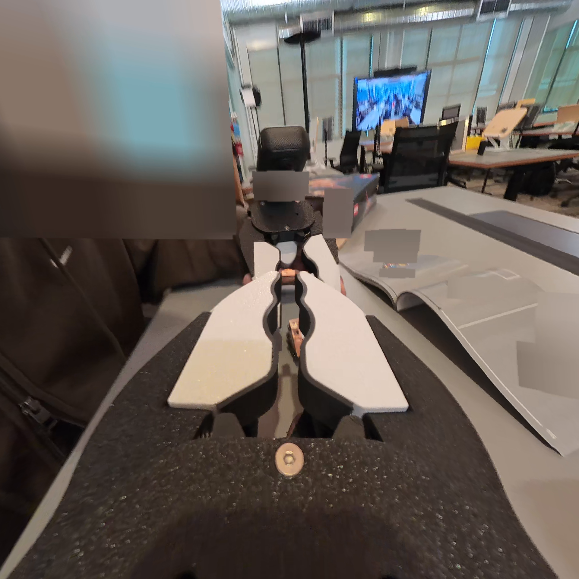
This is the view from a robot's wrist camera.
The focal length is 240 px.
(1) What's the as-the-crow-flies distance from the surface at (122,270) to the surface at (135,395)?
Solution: Approximately 326 mm.
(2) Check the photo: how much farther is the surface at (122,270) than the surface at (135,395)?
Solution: That's about 263 mm.
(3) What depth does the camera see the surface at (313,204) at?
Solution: It's about 563 mm away.
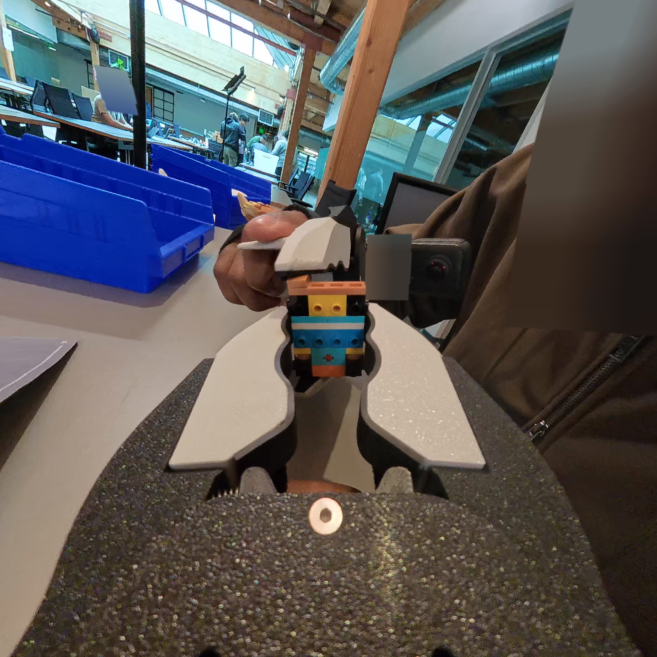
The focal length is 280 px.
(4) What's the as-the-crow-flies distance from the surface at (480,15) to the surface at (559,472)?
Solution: Approximately 4001 mm.
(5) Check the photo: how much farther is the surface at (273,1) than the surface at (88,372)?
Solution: That's about 4033 mm.
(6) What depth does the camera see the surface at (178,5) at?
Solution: It's about 4774 mm away.
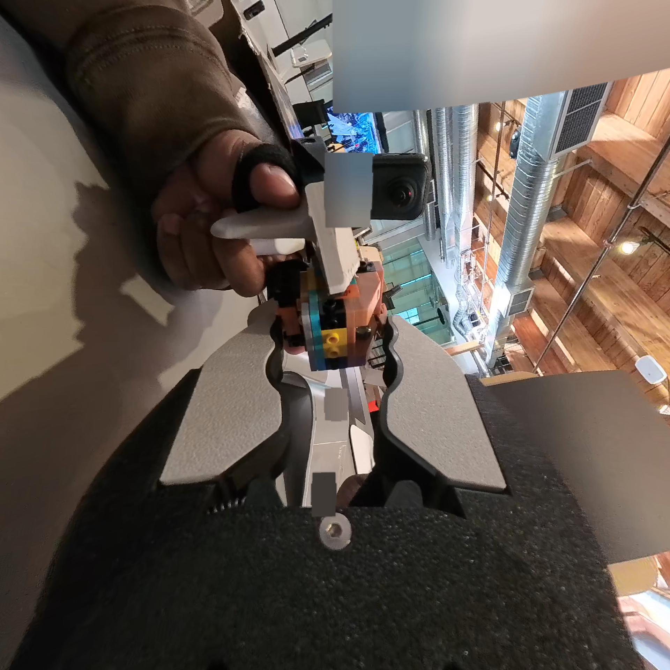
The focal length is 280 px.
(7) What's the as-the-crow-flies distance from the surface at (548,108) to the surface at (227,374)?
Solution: Approximately 3244 mm.
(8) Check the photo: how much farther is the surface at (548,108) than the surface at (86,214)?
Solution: That's about 2044 mm.
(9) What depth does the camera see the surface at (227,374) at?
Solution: It's about 90 mm away.
